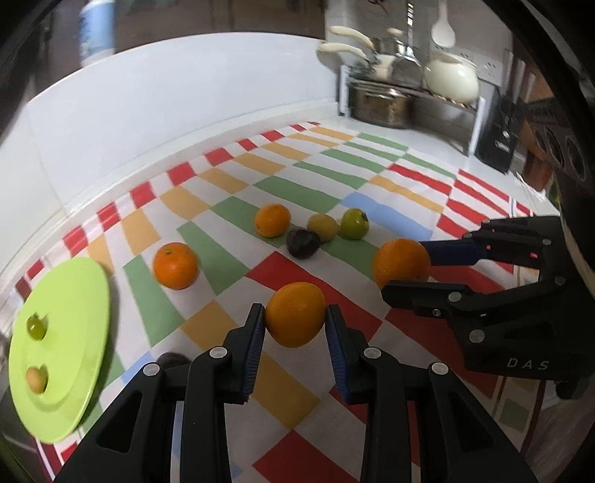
the smaller orange breadth: 1.2 inches
camera-to-dark fruit distance: 4.5 inches
